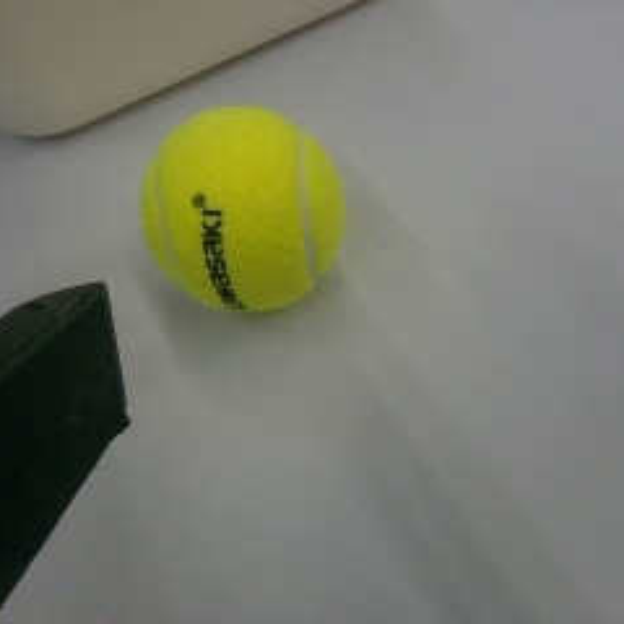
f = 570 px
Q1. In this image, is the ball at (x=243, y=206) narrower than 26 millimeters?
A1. No.

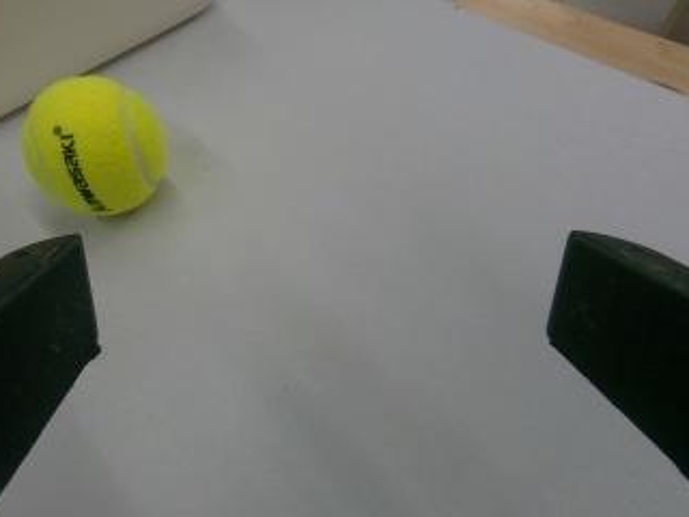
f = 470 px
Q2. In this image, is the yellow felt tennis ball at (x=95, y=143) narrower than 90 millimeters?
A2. Yes.

